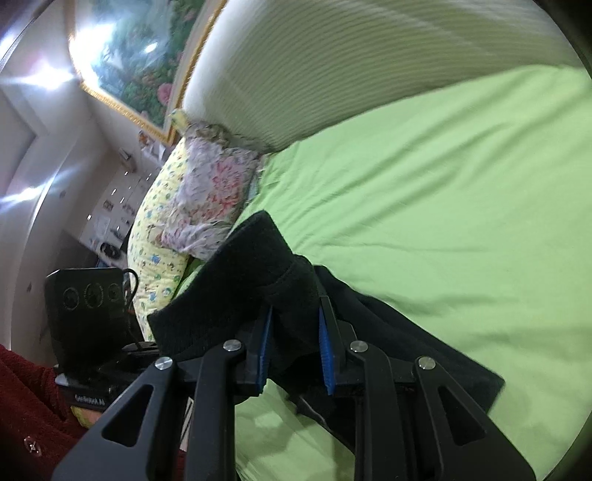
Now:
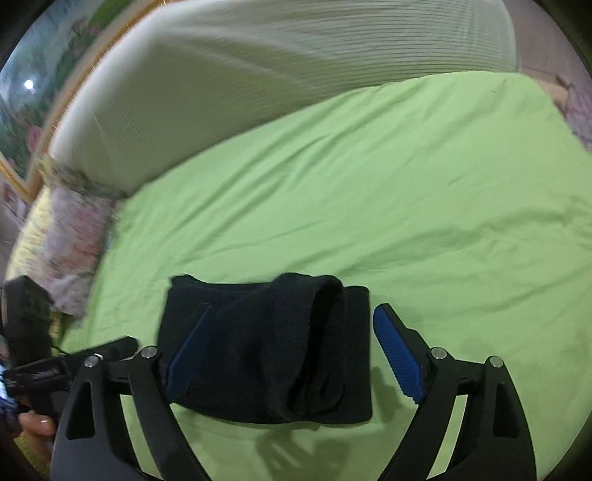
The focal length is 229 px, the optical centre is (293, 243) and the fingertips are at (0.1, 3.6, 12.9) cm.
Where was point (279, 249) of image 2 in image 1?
[437, 269]
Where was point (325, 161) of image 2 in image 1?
[507, 160]
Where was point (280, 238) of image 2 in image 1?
[441, 255]
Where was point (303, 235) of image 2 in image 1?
[469, 261]
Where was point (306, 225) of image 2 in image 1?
[476, 248]
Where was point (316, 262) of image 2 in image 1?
[472, 307]
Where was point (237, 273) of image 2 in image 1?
[382, 281]
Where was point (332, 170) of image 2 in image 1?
[515, 177]
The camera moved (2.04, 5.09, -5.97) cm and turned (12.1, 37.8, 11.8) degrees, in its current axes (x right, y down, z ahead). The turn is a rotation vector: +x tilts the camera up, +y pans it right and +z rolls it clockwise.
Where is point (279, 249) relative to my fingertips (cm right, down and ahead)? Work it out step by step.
Same point in image 1: (437, 269)
Lens distortion: large, but it mostly cancels out here
With the camera's turn undone = (437, 269) rotated by (-12.1, -37.8, -11.8) degrees = (279, 301)
Disparity in y = 301 - 249 = 52 px
Pixels from centre = 301 - 243 = 58 px
Depth = (focal length * move down - pixels from centre * move ahead) / disparity = (229 * 5.09 - 58 * (-5.97)) / 52 = (1165.61 - (-346.26)) / 52 = 1511.87 / 52 = 29.1 cm
Right of the camera = (x - centre x) * depth / focal length = (279 - 293) * 29.1 / 229 = -1.8 cm
Down from the camera = (y - centre y) * depth / focal length = (249 - 243) * 29.1 / 229 = 0.8 cm
Offset = (right, down, depth) - fingertips = (-1.8, 0.8, 29.1) - (0.1, 3.6, 12.9) = (-1.9, -2.8, 16.2) cm
If I closed now, would that point be between the fingertips? no
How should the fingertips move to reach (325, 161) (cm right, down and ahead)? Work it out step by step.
Same point in image 1: (507, 160)
Lens distortion: too large to triangulate
Estimated depth ≈ 33.2 cm
Right of the camera ≈ 4.9 cm
Down from the camera ≈ -12.7 cm
Offset = (right, down, depth) - fingertips = (4.9, -12.7, 33.2) - (0.1, 3.6, 12.9) = (4.8, -16.3, 20.3) cm
If I closed now, would that point be between the fingertips? no
